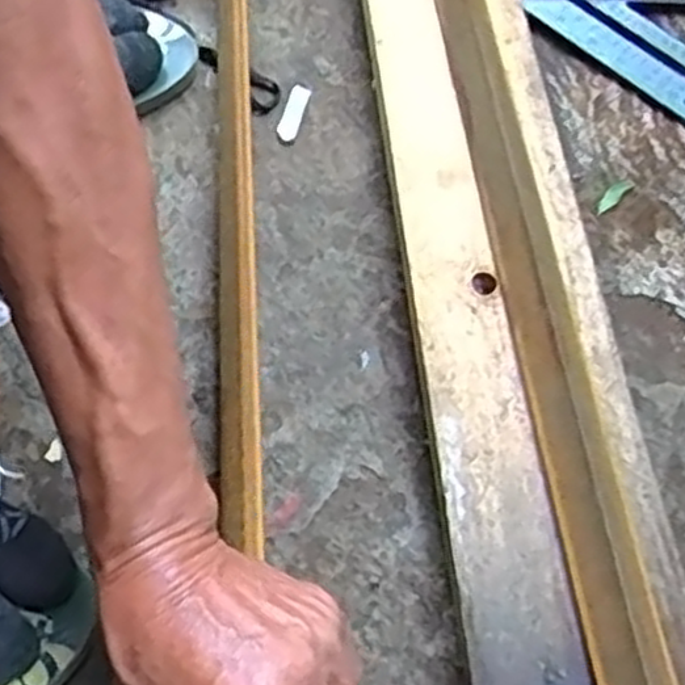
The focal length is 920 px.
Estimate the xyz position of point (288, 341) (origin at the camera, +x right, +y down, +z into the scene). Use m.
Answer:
(-0.031, 0.000, 0.525)

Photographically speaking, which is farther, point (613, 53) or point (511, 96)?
point (613, 53)

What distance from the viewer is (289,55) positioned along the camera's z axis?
2.092ft

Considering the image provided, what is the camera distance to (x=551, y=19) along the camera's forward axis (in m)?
0.647

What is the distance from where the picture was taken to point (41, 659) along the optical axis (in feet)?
1.377

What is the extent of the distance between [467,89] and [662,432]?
9.08 inches

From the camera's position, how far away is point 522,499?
44.5cm

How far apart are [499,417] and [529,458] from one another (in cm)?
2.5

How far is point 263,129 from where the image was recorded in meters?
0.605

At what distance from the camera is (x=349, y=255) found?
0.557 m

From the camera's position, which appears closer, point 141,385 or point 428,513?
point 141,385

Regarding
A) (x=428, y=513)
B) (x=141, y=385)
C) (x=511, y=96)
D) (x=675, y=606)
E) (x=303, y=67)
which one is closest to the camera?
(x=141, y=385)

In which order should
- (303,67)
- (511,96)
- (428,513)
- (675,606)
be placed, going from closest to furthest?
(675,606) → (428,513) → (511,96) → (303,67)

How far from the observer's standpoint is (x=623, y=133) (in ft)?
2.013

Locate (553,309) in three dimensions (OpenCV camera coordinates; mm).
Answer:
(109, -18, 486)

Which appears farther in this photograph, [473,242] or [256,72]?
[256,72]

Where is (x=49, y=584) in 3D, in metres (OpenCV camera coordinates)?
(-0.139, 0.114, 0.433)

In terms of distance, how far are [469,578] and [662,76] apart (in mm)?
390

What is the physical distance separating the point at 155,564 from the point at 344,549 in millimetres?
134

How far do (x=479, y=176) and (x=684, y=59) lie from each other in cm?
21.2

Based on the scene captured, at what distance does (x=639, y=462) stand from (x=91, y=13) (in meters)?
0.323

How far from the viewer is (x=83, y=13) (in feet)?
1.025

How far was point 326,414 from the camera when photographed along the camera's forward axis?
0.502 m
